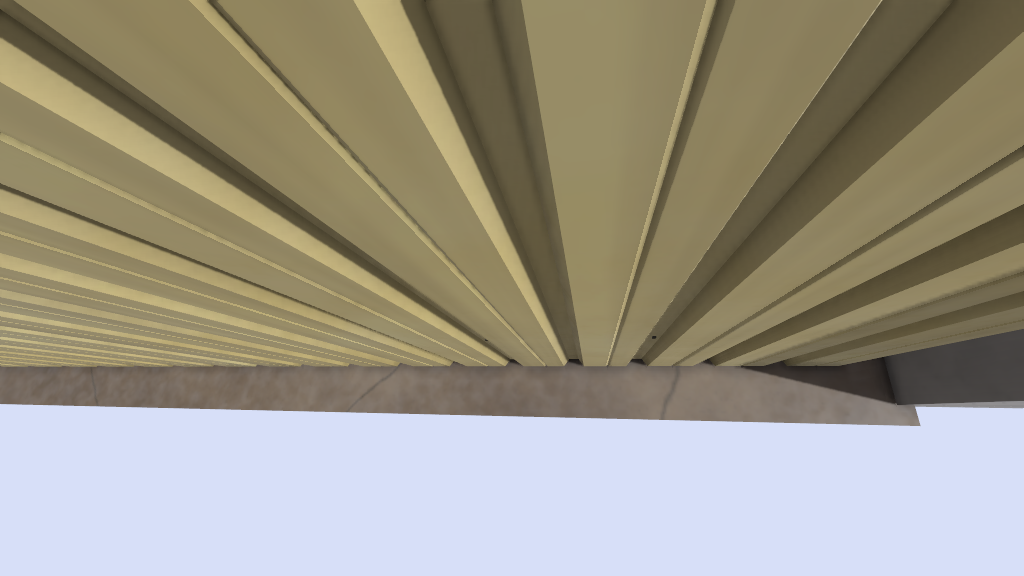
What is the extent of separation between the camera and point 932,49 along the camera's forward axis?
0.565ft

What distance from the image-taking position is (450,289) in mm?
470

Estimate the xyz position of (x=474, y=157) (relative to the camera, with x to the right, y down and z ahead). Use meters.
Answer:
(-0.024, -0.084, 0.249)

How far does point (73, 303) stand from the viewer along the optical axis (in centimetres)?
57.6

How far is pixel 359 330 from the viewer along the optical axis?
2.505 ft

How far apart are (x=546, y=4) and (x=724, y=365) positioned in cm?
116.5

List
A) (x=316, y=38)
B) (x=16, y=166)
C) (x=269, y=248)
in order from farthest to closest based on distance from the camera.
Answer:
(x=269, y=248) → (x=16, y=166) → (x=316, y=38)

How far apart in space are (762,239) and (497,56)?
293 mm

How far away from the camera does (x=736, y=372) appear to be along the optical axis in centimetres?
109.4

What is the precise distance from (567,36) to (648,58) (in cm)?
3.6

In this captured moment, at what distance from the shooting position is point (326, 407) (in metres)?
1.300

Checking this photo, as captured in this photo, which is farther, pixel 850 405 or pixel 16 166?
pixel 850 405

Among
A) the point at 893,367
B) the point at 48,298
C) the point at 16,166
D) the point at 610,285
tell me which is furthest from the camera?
the point at 893,367

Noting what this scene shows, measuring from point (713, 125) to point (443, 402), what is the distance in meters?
1.169

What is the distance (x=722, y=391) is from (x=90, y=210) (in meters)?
1.257

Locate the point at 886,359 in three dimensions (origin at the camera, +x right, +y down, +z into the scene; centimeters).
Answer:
(99.2, 18.9, 102.6)

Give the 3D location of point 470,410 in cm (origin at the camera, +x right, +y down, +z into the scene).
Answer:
(-12.9, 38.1, 120.5)

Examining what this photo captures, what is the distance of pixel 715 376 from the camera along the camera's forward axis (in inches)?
43.34

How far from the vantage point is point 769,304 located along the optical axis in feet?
1.682

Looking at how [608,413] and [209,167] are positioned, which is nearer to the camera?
[209,167]

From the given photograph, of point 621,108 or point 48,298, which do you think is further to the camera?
point 48,298

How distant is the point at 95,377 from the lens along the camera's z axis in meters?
1.527

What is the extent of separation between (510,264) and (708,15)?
275 millimetres
